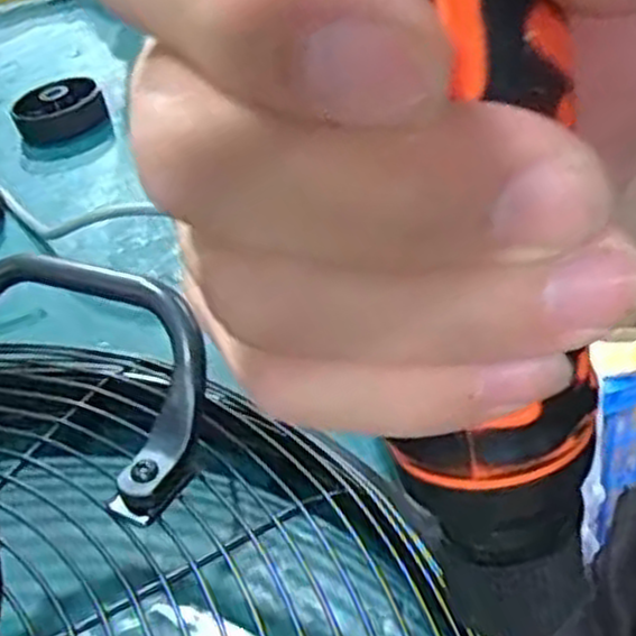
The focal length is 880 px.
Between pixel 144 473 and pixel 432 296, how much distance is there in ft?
0.51

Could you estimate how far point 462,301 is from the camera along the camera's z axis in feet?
0.40

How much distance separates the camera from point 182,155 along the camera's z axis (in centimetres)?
11.3

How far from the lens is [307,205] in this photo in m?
0.11

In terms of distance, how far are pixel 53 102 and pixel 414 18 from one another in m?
0.59

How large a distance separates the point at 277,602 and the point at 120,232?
275mm

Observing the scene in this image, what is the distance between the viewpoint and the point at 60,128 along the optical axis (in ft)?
2.05

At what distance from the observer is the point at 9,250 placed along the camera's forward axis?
517mm

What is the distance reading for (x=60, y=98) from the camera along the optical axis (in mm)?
637

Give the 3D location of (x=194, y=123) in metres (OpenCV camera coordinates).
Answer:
(-0.016, -0.024, 0.112)

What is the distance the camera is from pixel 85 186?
0.57 metres

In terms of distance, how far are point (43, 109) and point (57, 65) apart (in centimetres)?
13.4

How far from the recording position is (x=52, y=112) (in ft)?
2.07

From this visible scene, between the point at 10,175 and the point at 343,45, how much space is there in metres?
0.55

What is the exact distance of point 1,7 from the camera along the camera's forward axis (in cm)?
90.3

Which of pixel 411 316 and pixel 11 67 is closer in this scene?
pixel 411 316

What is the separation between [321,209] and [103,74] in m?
0.66

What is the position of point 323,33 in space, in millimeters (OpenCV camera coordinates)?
(1, -31, 97)

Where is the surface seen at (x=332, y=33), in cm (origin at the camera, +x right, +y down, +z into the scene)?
(0.2, -3.1, 9.7)
